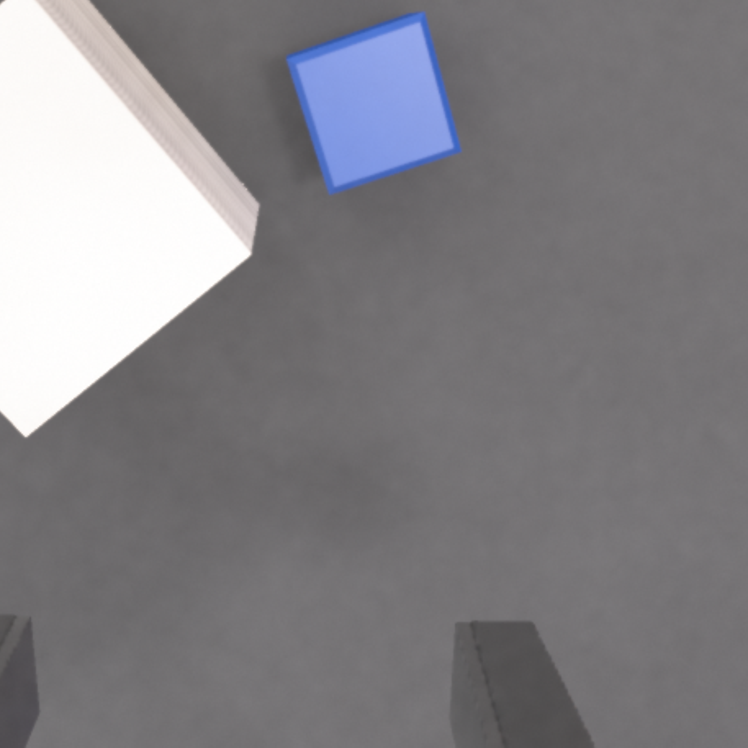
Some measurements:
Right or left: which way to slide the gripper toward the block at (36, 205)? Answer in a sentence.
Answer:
To bring the tool in line with the block at (36, 205), nudge it left.
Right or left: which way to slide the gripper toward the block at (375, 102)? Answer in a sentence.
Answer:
To bring the tool in line with the block at (375, 102), nudge it right.
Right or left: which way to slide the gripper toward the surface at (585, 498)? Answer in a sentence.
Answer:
To bring the tool in line with the surface at (585, 498), nudge it right.
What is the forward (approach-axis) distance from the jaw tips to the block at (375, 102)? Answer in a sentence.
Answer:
The remaining forward travel before the fingers are even with the block at (375, 102) is 4.7 centimeters.
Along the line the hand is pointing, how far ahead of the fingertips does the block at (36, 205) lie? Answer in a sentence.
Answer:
The axial distance from the jaws to the block at (36, 205) is 2.6 centimeters.
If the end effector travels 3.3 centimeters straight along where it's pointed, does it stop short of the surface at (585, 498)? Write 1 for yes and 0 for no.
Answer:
1
